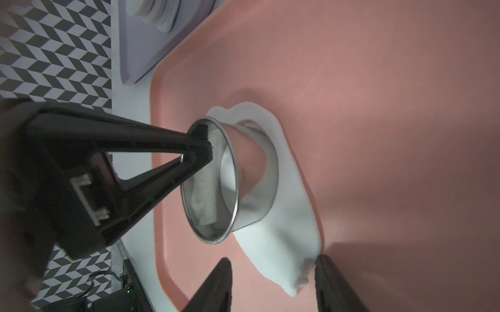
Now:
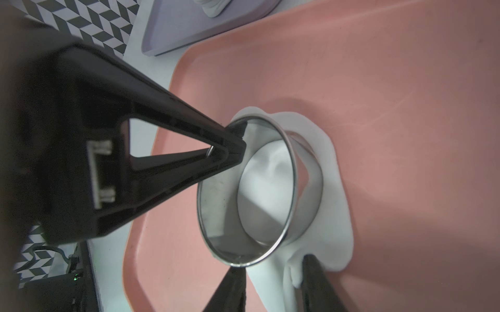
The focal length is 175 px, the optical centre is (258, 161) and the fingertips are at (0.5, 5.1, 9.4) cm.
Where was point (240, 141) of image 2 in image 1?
[204, 142]
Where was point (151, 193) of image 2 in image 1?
[139, 204]
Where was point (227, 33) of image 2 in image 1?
[181, 44]
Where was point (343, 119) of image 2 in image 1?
[282, 96]
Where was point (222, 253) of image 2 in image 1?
[208, 236]
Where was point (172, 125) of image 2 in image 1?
[135, 148]
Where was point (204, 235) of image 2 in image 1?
[192, 227]
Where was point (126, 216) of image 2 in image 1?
[124, 226]
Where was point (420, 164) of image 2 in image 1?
[345, 118]
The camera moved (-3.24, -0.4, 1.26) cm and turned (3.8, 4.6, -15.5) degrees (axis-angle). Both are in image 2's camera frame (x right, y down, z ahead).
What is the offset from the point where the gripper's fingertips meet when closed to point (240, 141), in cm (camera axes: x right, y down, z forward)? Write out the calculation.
Same point in image 1: (204, 142)
Lens distortion: small
With the camera's turn undone = (204, 142) rotated by (-3.8, -4.6, 15.5) degrees = (195, 137)
Shift in x = 195 - 240 = -45 px
Pixels from centre = 195 - 258 = -63 px
Depth = (focal length * move right - pixels from centre * move ahead) / shift = (175 * (-3.24) - (-63) * 1.26) / (-45) = (-567 - (-79.38)) / (-45) = -487.62 / (-45) = 10.8 cm
Right of the camera = (x - centre x) * depth / focal length = (240 - 258) * 10.8 / 175 = -1.1 cm
Down from the camera = (y - centre y) * depth / focal length = (141 - 161) * 10.8 / 175 = -1.2 cm
From the fingertips = (right, down, depth) - fingertips = (-1.1, -1.2, 10.8) - (0.5, 5.1, 9.4) = (-1.6, -6.3, 1.4) cm
Between the fingers? no
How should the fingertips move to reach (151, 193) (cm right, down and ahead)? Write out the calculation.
Same point in image 1: (139, 204)
Lens distortion: small
With the camera's turn undone = (139, 204) rotated by (-3.8, -4.6, 15.5) degrees = (106, 181)
Shift in x = 106 - 151 = -45 px
Pixels from centre = 106 - 258 = -152 px
Depth = (focal length * move right - pixels from centre * move ahead) / shift = (175 * (-3.24) - (-152) * 1.26) / (-45) = (-567 - (-191.52)) / (-45) = -375.48 / (-45) = 8.3 cm
Right of the camera ~ -5.2 cm
Down from the camera ~ 1.4 cm
From the fingertips = (right, down, depth) - fingertips = (-5.2, 1.4, 8.3) - (0.5, 5.1, 9.4) = (-5.7, -3.7, -1.1) cm
Between the fingers? no
